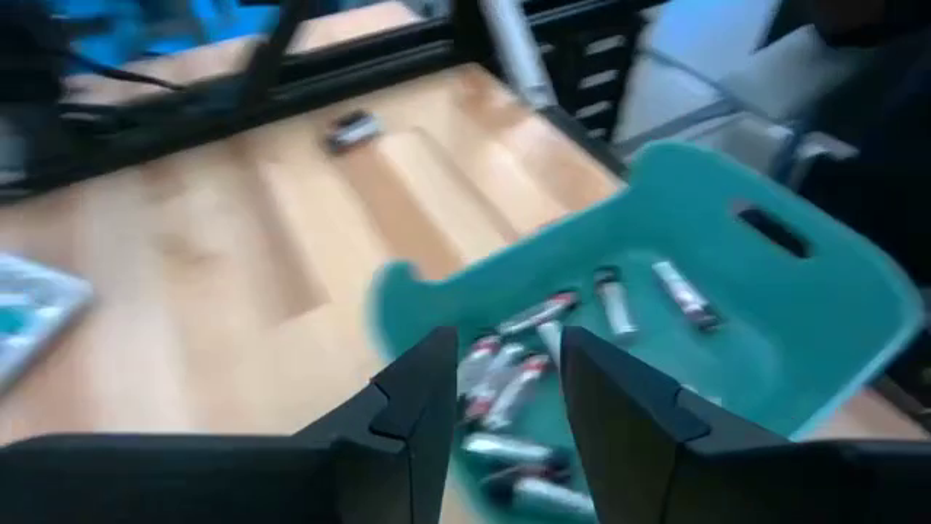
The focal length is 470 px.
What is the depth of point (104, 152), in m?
0.369
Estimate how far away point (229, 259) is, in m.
0.319
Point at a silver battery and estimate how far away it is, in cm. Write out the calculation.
Pixel: (693, 304)
Endpoints: (655, 264), (712, 326)
Apparent size = √((712 - 655)² + (326 - 264)²) = 84 px
Physical size ≈ 4.9 cm
Depth = focal length · physical size / apparent size = 470 · 4.9 / 84 = 27.4 cm
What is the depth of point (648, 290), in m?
0.288
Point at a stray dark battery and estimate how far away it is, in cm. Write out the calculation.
Pixel: (357, 128)
Endpoints: (327, 141), (376, 119)
Apparent size = √((376 - 327)² + (141 - 119)²) = 54 px
Physical size ≈ 4.5 cm
Depth = focal length · physical size / apparent size = 470 · 4.5 / 54 = 39.2 cm
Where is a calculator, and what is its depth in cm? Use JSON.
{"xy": [47, 296], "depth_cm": 28.5}
